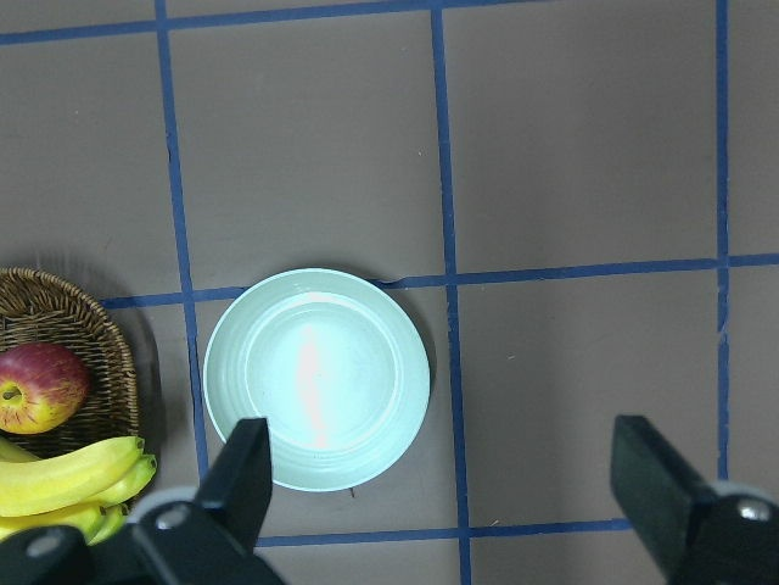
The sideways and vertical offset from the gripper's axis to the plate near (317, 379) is 3.7 inches left and 4.5 inches down.
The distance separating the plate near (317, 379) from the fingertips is 14.5 inches.
